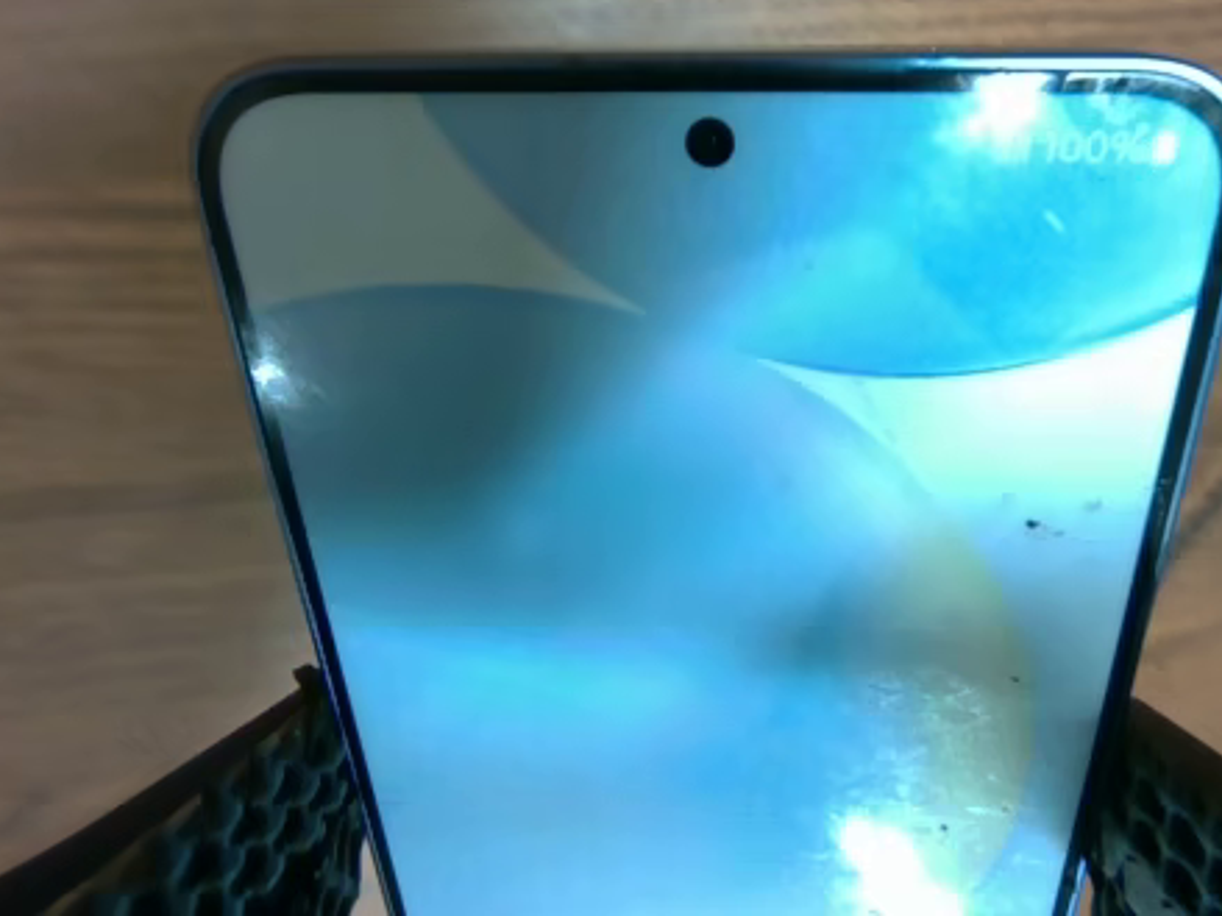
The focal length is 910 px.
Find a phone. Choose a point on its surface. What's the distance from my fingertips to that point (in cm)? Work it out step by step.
Where the fingertips would meet: pixel (728, 736), depth ≈ 9.5 cm
Phone: pixel (725, 335), depth ≈ 6.9 cm
Ahead = object depth − fingertip depth = 6.9 − 9.5 = -2.6 cm
Right of the fingertips ≈ 0.0 cm
Down from the fingertips ≈ -4.0 cm
Total distance = √(ahead² + right² + down²) = √((-2.6)² + 0.0² + (-4.0)²) = 4.8 cm
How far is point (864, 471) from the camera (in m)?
0.073
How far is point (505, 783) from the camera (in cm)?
8.9
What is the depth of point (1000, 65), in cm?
6.0
